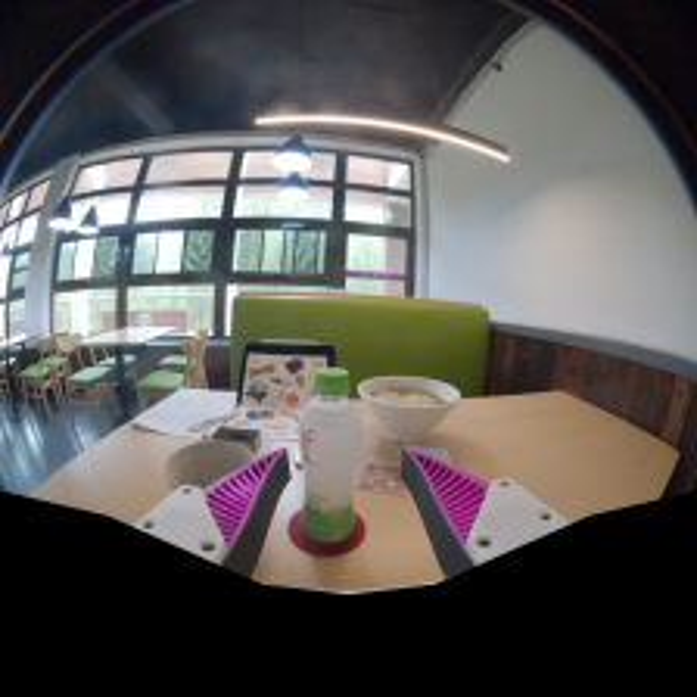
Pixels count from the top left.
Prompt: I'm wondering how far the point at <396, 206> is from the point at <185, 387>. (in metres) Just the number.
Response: 3.07

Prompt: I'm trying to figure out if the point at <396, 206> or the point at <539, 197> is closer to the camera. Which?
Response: point at <539, 197>

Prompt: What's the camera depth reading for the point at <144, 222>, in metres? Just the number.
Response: 2.31

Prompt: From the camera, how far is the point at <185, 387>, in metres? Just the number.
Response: 1.59

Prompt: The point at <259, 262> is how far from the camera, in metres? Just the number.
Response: 2.85

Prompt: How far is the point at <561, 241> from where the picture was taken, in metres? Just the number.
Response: 0.97

